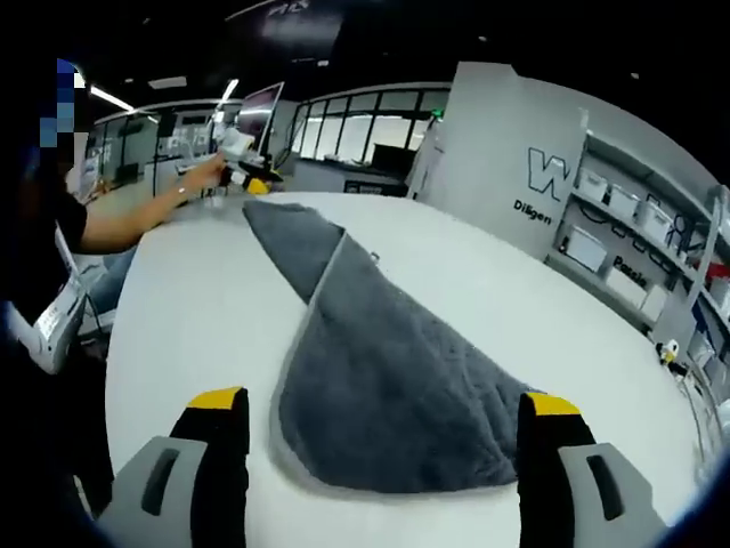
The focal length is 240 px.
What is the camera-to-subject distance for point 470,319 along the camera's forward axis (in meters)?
0.340

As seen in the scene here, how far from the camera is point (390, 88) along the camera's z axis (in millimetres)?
3396

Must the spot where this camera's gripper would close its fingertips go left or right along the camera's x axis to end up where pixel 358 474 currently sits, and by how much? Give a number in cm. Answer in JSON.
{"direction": "left", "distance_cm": 2.5}

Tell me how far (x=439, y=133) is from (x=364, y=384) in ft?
9.971

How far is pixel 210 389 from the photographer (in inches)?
5.94

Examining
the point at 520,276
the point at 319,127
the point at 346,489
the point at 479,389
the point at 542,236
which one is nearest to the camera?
the point at 346,489

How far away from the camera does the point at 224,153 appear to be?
40.0 cm

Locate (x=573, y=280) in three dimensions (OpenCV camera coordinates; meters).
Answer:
(1.965, -0.043, 1.858)

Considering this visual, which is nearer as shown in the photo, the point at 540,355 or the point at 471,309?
the point at 540,355

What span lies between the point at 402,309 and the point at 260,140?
62.7 centimetres

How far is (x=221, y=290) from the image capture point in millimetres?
262

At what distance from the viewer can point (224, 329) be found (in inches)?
8.37

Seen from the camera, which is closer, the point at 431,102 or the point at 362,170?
the point at 362,170

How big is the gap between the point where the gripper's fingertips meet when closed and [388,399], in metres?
0.075

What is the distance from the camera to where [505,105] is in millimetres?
1899

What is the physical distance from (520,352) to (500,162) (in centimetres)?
267.4

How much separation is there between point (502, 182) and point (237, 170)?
2652 mm

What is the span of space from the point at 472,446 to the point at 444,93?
429.5cm

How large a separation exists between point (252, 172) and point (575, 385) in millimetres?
745

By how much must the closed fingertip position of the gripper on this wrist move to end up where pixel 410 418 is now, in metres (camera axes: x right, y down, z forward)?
(0.015, 0.055, 0.048)

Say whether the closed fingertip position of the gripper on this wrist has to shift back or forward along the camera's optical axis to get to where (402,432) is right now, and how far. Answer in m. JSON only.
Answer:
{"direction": "forward", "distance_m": 0.035}

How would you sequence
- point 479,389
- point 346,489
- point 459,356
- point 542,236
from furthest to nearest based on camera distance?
point 542,236
point 459,356
point 479,389
point 346,489

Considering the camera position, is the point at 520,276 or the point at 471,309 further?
the point at 520,276

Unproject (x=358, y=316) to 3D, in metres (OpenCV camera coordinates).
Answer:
(-0.023, 0.038, 0.279)

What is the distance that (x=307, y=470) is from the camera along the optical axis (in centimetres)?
12.0

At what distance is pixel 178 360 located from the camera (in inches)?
6.25

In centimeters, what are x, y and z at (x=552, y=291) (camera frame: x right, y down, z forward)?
(50.0, 2.1, 56.3)
